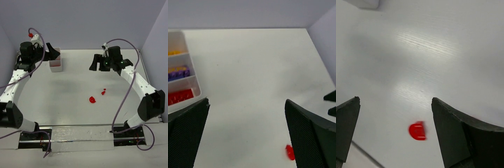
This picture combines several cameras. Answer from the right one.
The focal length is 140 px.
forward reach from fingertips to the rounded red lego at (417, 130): 4.9 centimetres.
